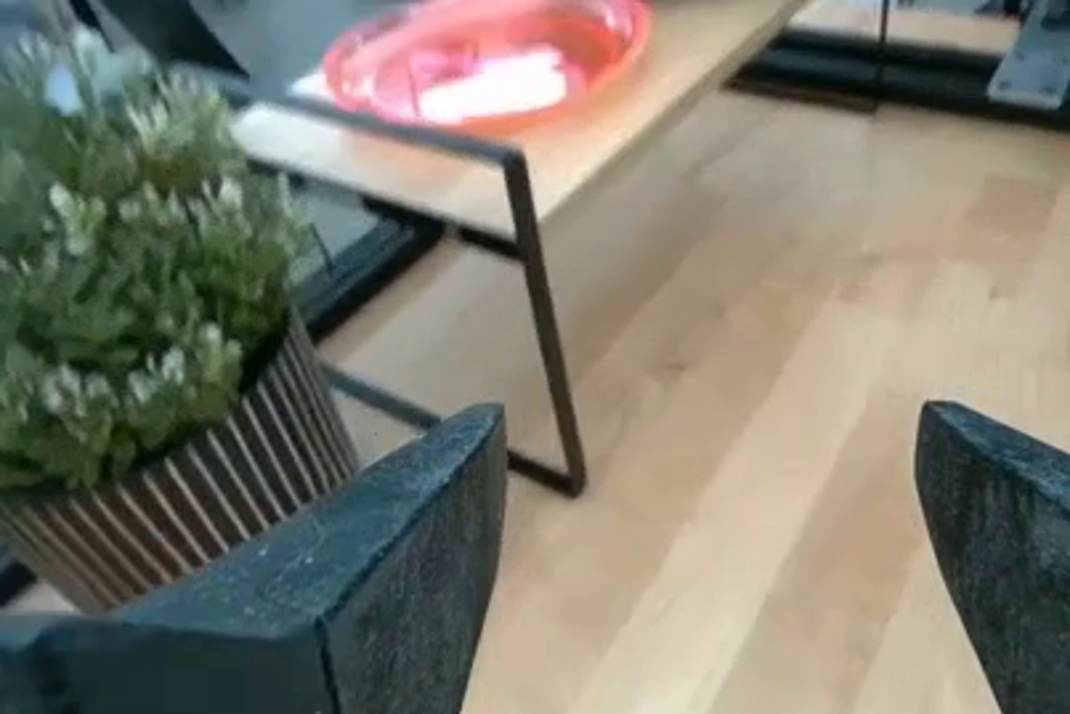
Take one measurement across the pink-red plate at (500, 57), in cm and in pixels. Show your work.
True span ~ 15.1 cm
Edges: (324, 70), (642, 52)
Span in the image = sqrt((642 - 324)**2 + (70 - 52)**2) = 319 px
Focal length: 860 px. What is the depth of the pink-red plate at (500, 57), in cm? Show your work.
Distance from the camera = focal length * true span / span in the image = 860 * 15.1 / 319 = 40.7 cm
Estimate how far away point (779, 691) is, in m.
0.321
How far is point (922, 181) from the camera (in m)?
0.573
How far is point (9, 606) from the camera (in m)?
0.385
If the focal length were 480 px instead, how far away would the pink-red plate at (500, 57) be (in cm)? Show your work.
Distance from the camera = focal length * true span / span in the image = 480 * 15.1 / 319 = 22.7 cm
